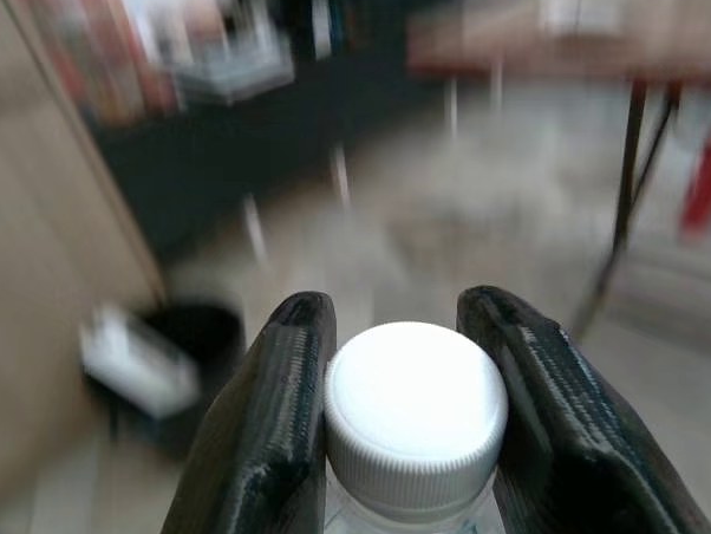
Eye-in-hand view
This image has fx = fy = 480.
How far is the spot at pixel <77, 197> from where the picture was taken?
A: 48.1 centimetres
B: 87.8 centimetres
B
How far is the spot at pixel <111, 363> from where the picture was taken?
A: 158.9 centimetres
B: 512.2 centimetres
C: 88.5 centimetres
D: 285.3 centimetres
C
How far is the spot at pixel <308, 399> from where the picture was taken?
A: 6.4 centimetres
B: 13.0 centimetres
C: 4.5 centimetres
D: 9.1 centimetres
A
